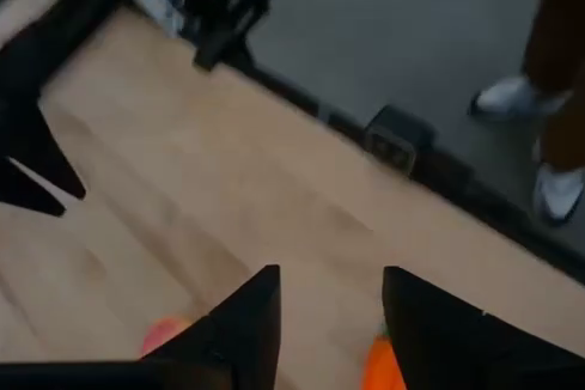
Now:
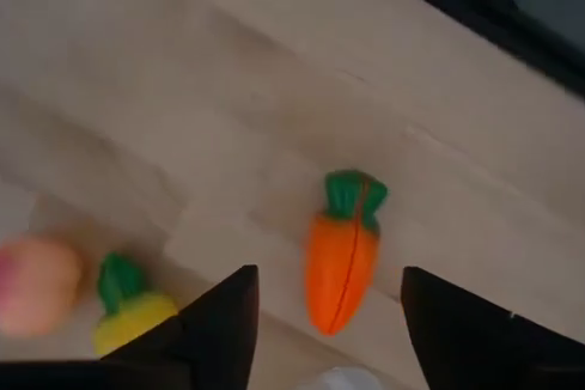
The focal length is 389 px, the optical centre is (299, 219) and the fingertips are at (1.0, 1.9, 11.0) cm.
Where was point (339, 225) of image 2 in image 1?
[386, 354]
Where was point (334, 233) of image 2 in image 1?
[381, 360]
